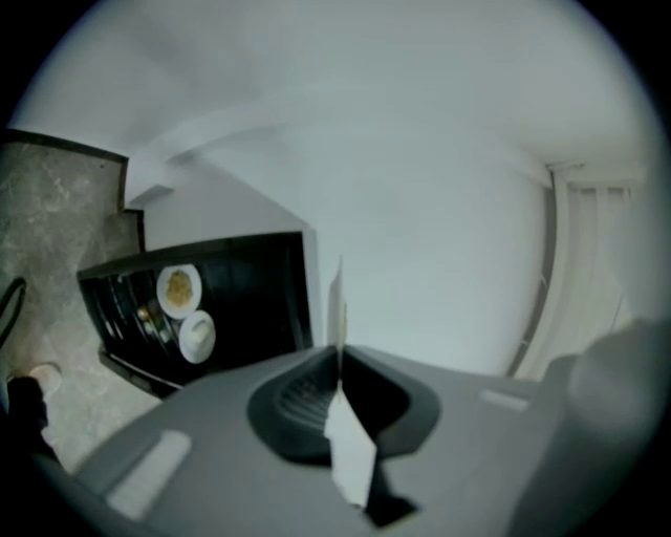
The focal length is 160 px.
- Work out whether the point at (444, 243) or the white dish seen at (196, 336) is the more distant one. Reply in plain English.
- Probably the point at (444, 243).
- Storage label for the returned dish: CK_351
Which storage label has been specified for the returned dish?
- The storage label specified for the returned dish is CK_351.
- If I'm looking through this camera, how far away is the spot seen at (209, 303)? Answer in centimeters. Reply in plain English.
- Estimated at 47.2 centimeters.
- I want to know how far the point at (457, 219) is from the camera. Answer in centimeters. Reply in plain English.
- I'd say 56.7 centimeters.
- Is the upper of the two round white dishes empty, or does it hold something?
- The upper dish holds something yellowish.
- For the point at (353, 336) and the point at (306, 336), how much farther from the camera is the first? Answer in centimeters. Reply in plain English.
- 41.6 centimeters, approximately.
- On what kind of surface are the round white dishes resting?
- The round white dishes are resting on a black surface.
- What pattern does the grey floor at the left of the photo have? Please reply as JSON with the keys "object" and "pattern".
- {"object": "floor", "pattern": "marbled"}
